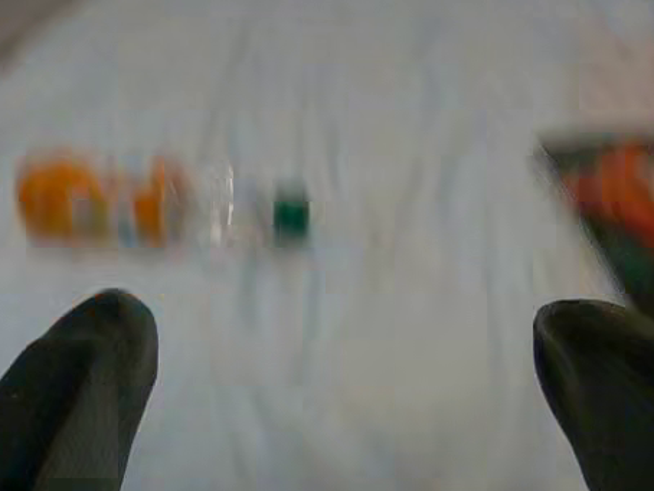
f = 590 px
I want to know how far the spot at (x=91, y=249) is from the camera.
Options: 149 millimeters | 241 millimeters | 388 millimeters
388 millimeters

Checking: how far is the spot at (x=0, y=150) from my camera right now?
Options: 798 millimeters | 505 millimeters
505 millimeters

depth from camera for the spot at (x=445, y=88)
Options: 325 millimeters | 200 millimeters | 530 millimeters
530 millimeters

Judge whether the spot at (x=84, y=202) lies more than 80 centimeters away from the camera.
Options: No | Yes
No

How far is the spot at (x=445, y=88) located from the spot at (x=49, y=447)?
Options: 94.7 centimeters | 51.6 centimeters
51.6 centimeters

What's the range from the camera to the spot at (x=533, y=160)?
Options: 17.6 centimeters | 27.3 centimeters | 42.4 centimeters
42.4 centimeters

